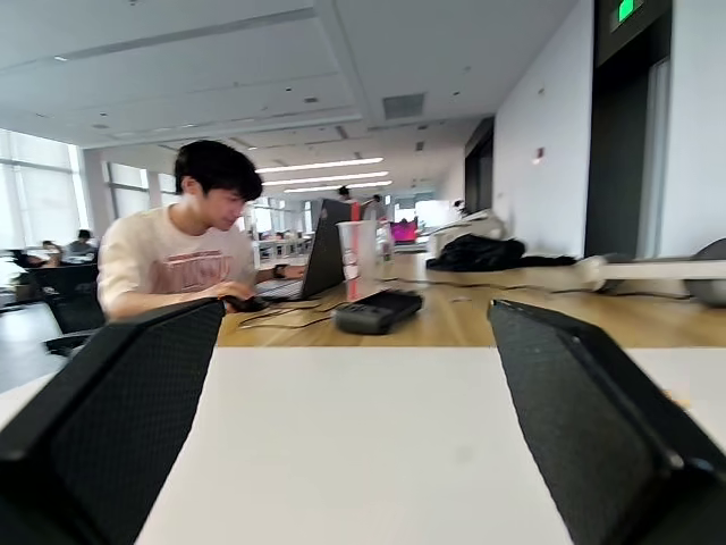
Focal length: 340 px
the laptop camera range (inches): 30.9
